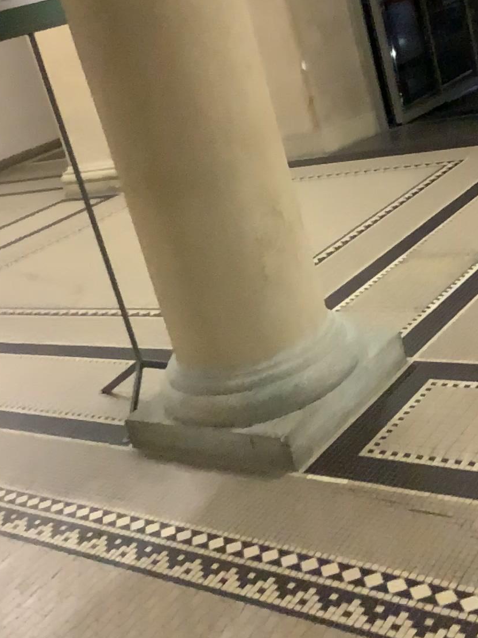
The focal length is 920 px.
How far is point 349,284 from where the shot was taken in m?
4.13

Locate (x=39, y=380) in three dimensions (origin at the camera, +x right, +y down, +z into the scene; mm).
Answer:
(-887, 268, 4130)

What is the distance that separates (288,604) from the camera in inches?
87.0

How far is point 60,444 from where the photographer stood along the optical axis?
135 inches

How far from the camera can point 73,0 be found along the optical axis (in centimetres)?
261

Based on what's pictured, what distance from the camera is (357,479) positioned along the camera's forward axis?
2.64 metres

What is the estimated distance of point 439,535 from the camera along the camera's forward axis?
229 cm

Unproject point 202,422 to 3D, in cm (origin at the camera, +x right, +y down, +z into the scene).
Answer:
(-11, 33, 296)

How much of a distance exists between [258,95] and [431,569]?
4.74ft

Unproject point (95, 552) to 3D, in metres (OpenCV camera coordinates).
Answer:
(-0.41, 0.66, 2.66)

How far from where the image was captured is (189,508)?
8.95 feet

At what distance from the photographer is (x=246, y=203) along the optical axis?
2.77 m

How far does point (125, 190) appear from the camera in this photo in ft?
9.23

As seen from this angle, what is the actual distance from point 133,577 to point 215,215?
3.43ft
